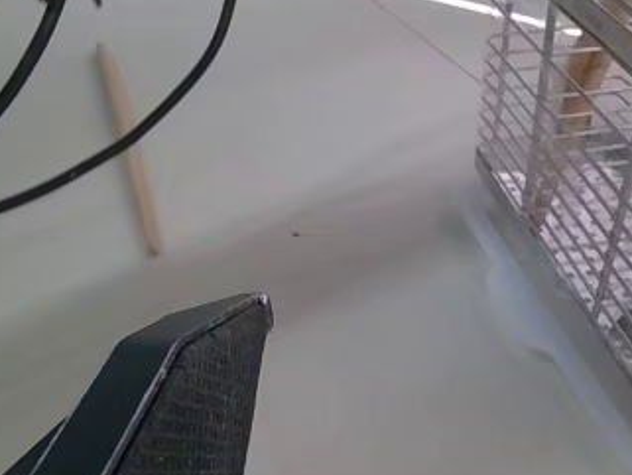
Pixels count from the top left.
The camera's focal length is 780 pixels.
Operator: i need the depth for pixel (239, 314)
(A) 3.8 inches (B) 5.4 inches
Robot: A
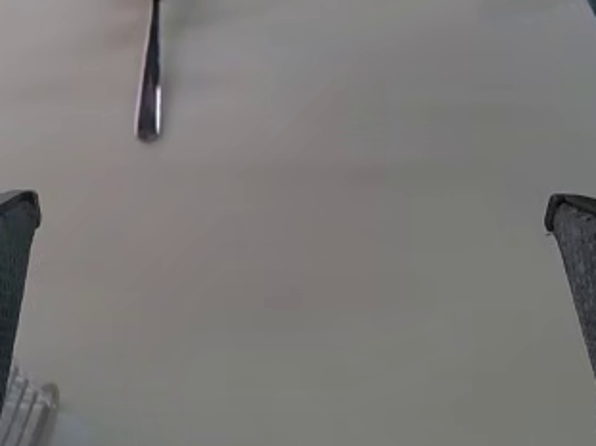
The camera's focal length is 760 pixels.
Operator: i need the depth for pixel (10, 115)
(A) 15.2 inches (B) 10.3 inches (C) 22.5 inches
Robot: A
